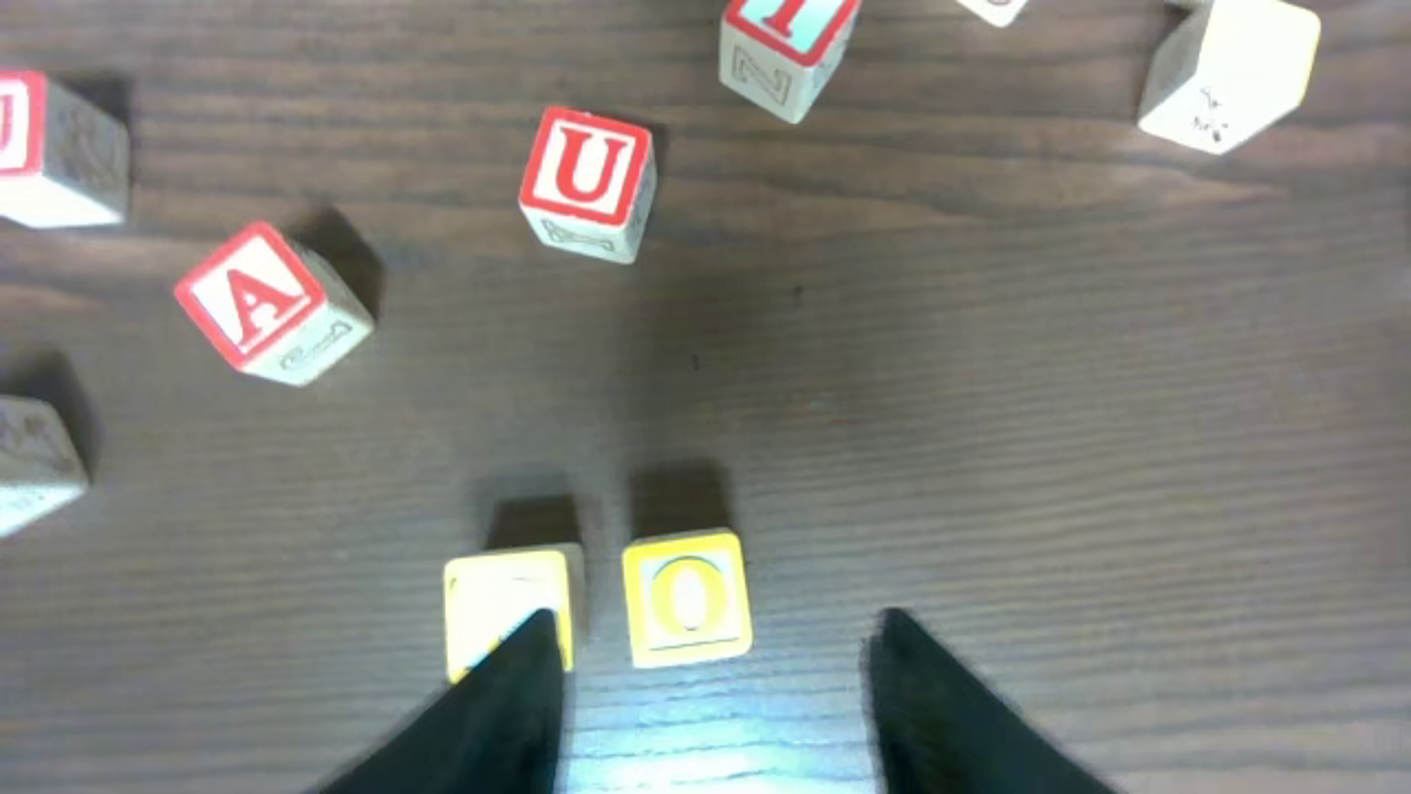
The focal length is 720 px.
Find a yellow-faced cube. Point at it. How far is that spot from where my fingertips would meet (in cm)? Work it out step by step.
Where the fingertips would meet: pixel (703, 652), depth ≈ 9.5 cm
Yellow-faced cube: pixel (684, 570), depth ≈ 17.8 cm
Forward = object depth - fingertip depth = 17.8 - 9.5 = 8.3 cm
Right of the fingertips ≈ -0.6 cm
Down from the fingertips ≈ 0.9 cm
Distance = √(forward² + right² + down²) = √(8.3² + (-0.6)² + 0.9²) = 8.4 cm
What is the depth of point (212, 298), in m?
0.184
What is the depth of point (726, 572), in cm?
17.9
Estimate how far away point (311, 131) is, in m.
0.222
